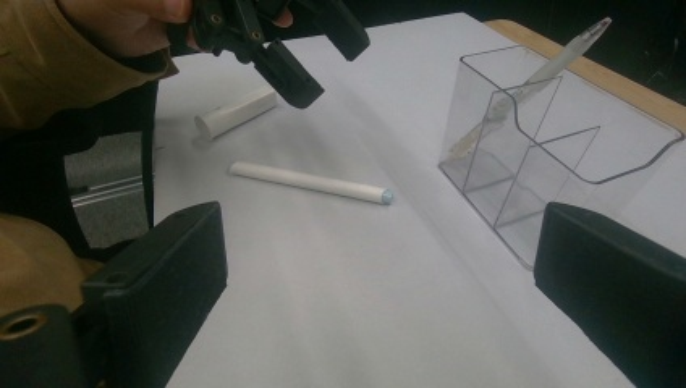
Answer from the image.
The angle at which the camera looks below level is 45°.
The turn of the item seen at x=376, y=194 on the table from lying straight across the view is 16°.
